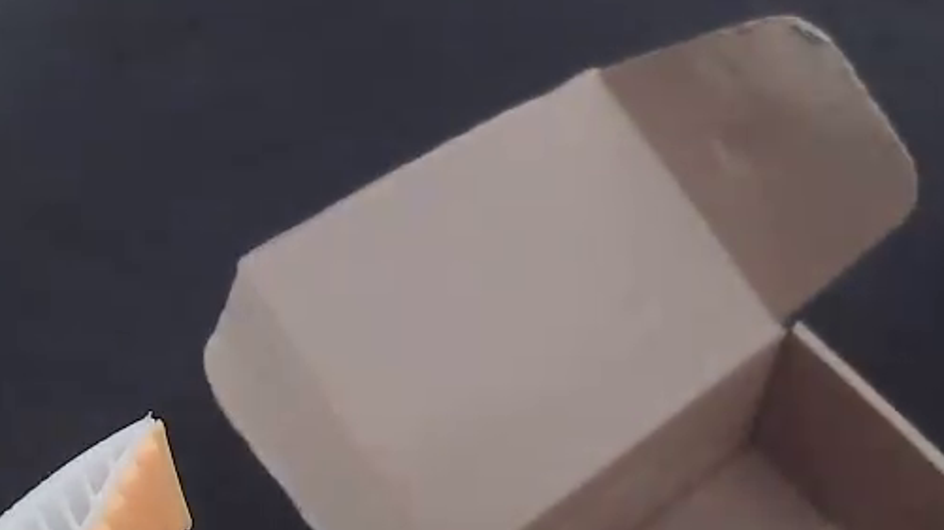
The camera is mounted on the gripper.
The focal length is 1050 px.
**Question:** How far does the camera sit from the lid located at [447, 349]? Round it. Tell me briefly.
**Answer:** 0.35m from the camera.

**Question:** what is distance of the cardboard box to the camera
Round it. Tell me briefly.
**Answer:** Roughly 0.36m.

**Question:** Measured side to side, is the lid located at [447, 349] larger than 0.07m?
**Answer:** Yes.

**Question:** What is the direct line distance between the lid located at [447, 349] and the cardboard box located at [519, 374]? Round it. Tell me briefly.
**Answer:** About 0.03m.

